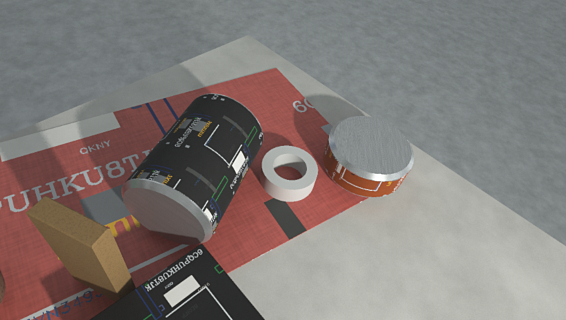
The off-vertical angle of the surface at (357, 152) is 90°.
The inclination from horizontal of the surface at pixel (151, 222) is 90°.
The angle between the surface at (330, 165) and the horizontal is 90°.
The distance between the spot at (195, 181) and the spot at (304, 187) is 4.3 inches.
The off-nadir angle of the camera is 41°.
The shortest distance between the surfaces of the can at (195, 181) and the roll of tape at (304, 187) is 0.3 inches.
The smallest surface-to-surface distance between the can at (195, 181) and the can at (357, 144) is 2.5 inches.
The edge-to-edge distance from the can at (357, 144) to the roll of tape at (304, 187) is 0.5 inches.
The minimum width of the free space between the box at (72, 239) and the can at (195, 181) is 1.6 inches.
